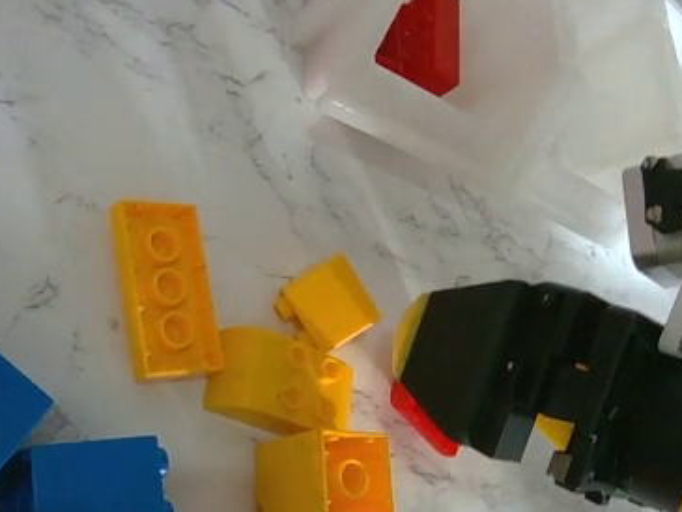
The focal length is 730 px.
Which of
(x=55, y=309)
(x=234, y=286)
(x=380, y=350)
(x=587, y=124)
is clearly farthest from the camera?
(x=587, y=124)

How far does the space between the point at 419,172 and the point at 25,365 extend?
0.778ft

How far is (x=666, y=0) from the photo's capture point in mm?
506

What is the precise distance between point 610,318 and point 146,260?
15.7cm

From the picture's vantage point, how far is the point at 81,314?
0.801ft

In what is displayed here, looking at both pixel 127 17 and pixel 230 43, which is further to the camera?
pixel 230 43

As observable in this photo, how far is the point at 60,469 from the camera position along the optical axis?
19.2 centimetres

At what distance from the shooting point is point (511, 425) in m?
0.25

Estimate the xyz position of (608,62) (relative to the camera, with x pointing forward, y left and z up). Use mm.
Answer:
(502, -177, 128)

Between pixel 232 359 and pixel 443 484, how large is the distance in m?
0.13

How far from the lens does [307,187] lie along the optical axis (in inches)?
13.32

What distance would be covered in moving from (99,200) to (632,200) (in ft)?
0.64

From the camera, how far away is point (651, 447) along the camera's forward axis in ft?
0.78

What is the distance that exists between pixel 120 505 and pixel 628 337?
162 mm

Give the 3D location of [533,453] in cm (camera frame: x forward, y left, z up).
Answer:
(38.4, -10.0, -10.3)

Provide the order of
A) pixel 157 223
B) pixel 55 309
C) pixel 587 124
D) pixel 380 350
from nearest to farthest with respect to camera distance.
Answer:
pixel 55 309, pixel 157 223, pixel 380 350, pixel 587 124

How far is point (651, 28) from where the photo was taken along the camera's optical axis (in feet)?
1.60

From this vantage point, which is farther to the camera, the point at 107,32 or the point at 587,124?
the point at 587,124

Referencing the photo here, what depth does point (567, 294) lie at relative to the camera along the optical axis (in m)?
0.24

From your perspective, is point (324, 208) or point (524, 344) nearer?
point (524, 344)

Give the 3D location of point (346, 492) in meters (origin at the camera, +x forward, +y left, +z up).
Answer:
(0.244, -0.002, -0.080)

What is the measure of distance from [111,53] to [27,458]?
0.17 m

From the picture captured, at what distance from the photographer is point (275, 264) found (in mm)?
310
